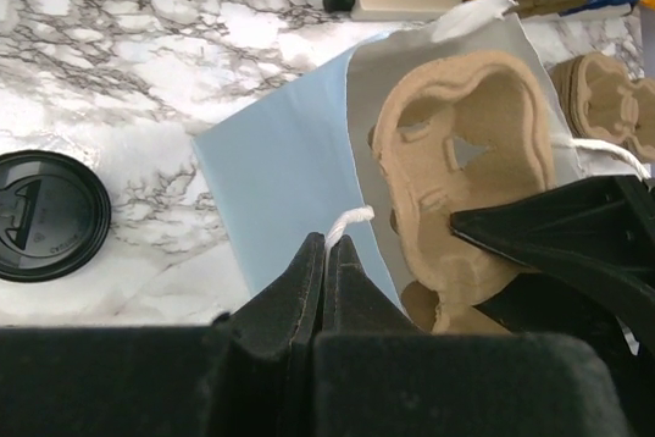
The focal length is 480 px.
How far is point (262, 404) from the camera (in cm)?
5.0
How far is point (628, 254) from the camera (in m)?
0.194
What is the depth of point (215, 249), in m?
0.421
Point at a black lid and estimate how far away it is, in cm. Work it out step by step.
Position in the image: (34, 210)
Endpoints: (34, 150), (34, 281)
Apparent size = 281 − 150 = 131 px
True size ≈ 9.1 cm
Distance from the camera = focal length × true size ÷ apparent size = 480 × 9.1 ÷ 131 = 33.3 cm
